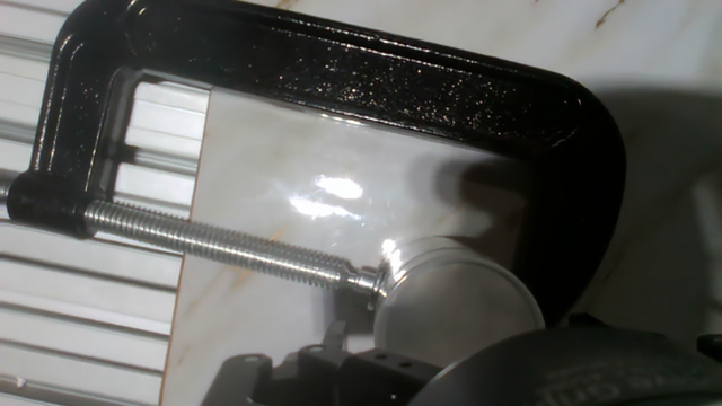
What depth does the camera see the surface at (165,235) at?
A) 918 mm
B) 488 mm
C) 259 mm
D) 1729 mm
C
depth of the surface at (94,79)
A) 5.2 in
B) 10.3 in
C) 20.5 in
B
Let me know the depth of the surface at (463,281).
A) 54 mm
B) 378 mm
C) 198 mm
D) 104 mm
C
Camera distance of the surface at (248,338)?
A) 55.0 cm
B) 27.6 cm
B
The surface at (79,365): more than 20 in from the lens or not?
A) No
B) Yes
A
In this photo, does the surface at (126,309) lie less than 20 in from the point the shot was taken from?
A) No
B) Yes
B
